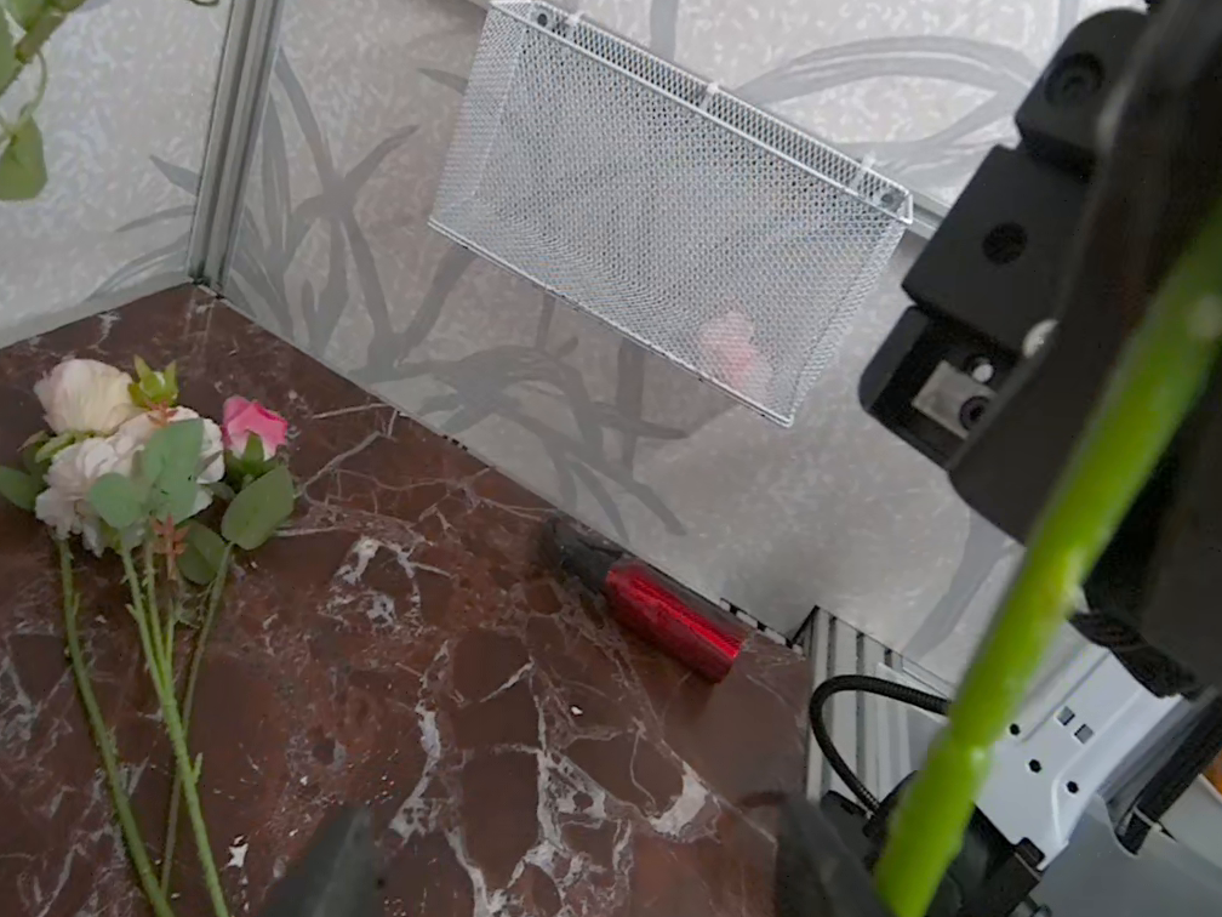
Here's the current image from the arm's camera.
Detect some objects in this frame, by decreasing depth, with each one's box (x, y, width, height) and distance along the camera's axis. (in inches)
- white mesh basket: [432, 0, 480, 425]; 27.2 in
- pink flower: [222, 397, 65, 60]; 25.0 in
- white rose: [33, 358, 104, 76]; 22.9 in
- white rose: [34, 433, 111, 121]; 20.3 in

